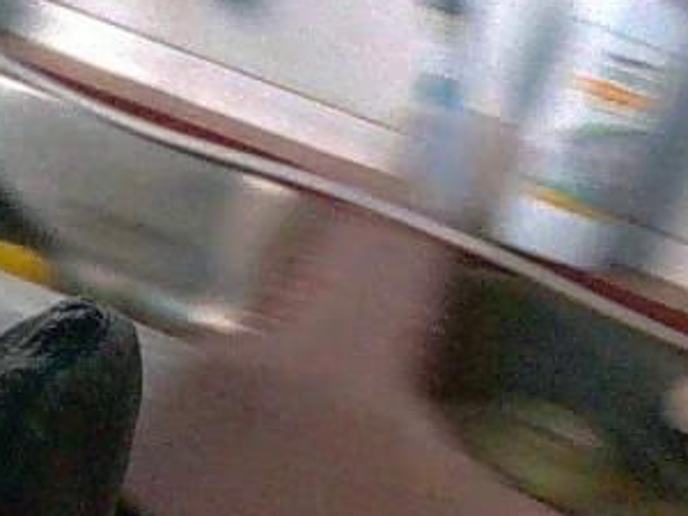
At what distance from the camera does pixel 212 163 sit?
2.193 feet

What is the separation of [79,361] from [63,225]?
2.131 ft

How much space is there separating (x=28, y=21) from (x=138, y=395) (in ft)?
2.40

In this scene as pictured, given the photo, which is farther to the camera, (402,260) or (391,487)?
(402,260)

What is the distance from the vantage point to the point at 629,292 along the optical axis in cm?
65.1

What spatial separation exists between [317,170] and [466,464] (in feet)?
1.22

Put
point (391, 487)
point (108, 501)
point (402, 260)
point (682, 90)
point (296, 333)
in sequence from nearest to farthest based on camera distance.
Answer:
point (108, 501) < point (391, 487) < point (296, 333) < point (402, 260) < point (682, 90)

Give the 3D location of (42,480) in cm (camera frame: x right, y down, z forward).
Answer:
(-2.4, 1.8, 7.3)

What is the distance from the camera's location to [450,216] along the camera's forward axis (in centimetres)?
63.2

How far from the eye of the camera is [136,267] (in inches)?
27.69

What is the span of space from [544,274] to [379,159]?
186mm

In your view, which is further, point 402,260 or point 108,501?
point 402,260

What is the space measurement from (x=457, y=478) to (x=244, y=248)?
350mm

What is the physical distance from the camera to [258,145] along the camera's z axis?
2.293 feet

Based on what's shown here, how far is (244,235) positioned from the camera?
2.179 ft

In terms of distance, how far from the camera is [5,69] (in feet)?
2.25

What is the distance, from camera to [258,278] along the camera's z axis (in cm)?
65.7

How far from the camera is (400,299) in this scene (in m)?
0.50

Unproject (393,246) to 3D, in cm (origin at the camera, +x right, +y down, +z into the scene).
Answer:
(3.0, -0.7, 58.1)

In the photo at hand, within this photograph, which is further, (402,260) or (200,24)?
(200,24)

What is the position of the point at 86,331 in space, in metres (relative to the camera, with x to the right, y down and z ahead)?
(-0.025, 0.007, 0.090)

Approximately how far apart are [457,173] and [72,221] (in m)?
0.29

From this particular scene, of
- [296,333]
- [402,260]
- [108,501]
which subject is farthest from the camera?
[402,260]
